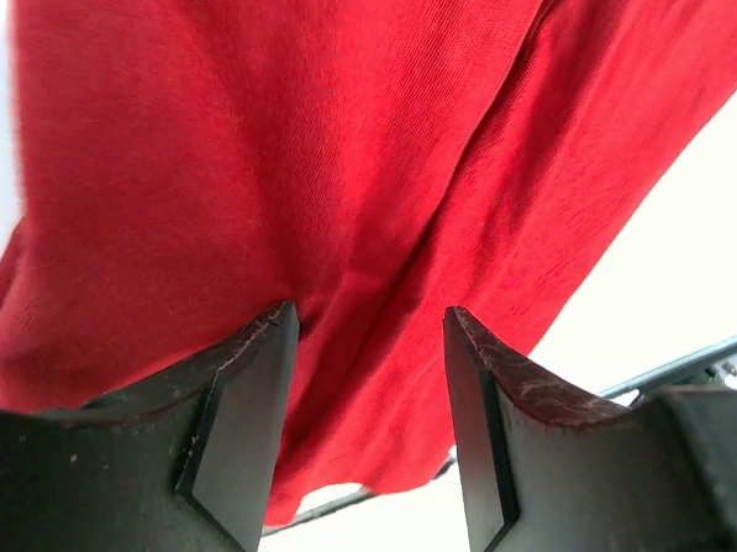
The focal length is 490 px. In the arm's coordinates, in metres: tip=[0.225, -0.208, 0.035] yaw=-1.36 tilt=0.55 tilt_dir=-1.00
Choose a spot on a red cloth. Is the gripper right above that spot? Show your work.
Red cloth: at (374, 143)
Spot straight below the gripper: (350, 290)
Gap right in the picture ~ 0.010 m
Gap up in the picture ~ 0.049 m
Picture right, in the arm's axes = (cos(yaw), sin(yaw)) = (cos(-1.36), sin(-1.36)) = (0.209, -0.978)
Picture up, in the arm's axes = (-sin(yaw), cos(yaw)) = (0.978, 0.209)
Move = gap right * picture right + gap up * picture up = 0.010 * (0.209, -0.978) + 0.049 * (0.978, 0.209) = (0.050, 0.000) m
New position = tip + move = (0.225, -0.208) + (0.050, 0.000) = (0.275, -0.208) m
Length of the move = sqrt(0.050**2 + 0.000**2) = 0.050 m
Lined up (within 0.02 m)? 0.050 >= 0.02, so no
